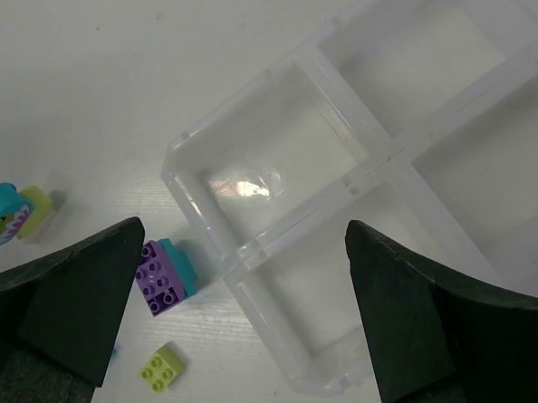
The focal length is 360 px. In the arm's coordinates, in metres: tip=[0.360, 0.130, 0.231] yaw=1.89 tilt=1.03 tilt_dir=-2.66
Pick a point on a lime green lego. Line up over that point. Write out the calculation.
Lime green lego: at (164, 366)
Where the gripper would land: (294, 230)
Gap right in the picture ≈ -0.143 m
Gap up in the picture ≈ -0.136 m
Picture right, in the arm's axes = (cos(yaw), sin(yaw)) = (cos(1.89), sin(1.89)) = (-0.314, 0.949)
Picture up, in the arm's axes = (-sin(yaw), cos(yaw)) = (-0.949, -0.314)
Move = gap right * picture right + gap up * picture up = -0.143 * (-0.314, 0.949) + (-0.136) * (-0.949, -0.314) = (0.174, -0.093) m
Goal = tip + move = (0.360, 0.130) + (0.174, -0.093) = (0.534, 0.037) m
Distance to move = sqrt(0.174^2 + (-0.093)^2) = 0.197 m
Lined up to begin with (within 0.02 m)? 0.197 >= 0.02, so no
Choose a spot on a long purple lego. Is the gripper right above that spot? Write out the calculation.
Long purple lego: at (160, 284)
Where the gripper would land: (294, 230)
Gap right in the picture ≈ -0.127 m
Gap up in the picture ≈ -0.050 m
Picture right, in the arm's axes = (cos(yaw), sin(yaw)) = (cos(1.89), sin(1.89)) = (-0.314, 0.949)
Picture up, in the arm's axes = (-sin(yaw), cos(yaw)) = (-0.949, -0.314)
Move = gap right * picture right + gap up * picture up = -0.127 * (-0.314, 0.949) + (-0.050) * (-0.949, -0.314) = (0.087, -0.105) m
Goal = tip + move = (0.360, 0.130) + (0.087, -0.105) = (0.447, 0.025) m
Distance to move = sqrt(0.087^2 + (-0.105)^2) = 0.136 m
Lined up (within 0.02 m)? 0.136 >= 0.02, so no
